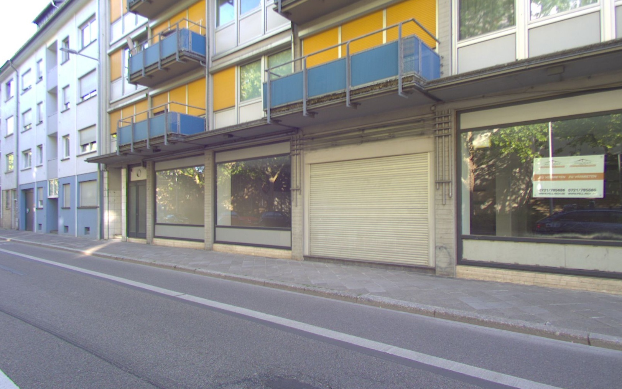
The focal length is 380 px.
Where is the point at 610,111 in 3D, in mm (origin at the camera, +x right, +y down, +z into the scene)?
(4867, -1319, 6641)

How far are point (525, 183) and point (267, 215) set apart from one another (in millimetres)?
12010

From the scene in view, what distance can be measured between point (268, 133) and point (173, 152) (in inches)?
198

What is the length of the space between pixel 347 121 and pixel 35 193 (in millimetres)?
24866

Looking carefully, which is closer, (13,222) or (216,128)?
(216,128)

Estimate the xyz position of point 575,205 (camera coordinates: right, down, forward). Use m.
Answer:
(12.14, 0.53, 18.58)

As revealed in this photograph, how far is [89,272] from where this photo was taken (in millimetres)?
9542

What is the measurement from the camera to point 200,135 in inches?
466

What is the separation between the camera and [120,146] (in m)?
14.2

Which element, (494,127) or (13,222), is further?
(13,222)

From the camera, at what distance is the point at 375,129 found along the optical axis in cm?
925

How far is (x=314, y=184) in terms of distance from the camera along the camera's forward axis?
10.3 meters

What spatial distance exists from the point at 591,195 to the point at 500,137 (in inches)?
99.7

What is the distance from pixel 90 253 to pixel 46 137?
14.7 meters

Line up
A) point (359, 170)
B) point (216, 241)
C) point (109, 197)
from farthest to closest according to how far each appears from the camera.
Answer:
point (109, 197), point (216, 241), point (359, 170)

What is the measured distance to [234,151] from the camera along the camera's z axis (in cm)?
1234

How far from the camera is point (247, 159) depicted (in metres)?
12.0

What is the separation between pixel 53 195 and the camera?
899 inches

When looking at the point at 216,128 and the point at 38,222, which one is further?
the point at 38,222

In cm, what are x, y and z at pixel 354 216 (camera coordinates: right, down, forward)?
(106, 54, 953)

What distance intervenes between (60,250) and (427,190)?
589 inches

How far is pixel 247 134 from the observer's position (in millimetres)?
11312

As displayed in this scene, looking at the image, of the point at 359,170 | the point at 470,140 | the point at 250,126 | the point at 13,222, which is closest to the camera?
the point at 470,140
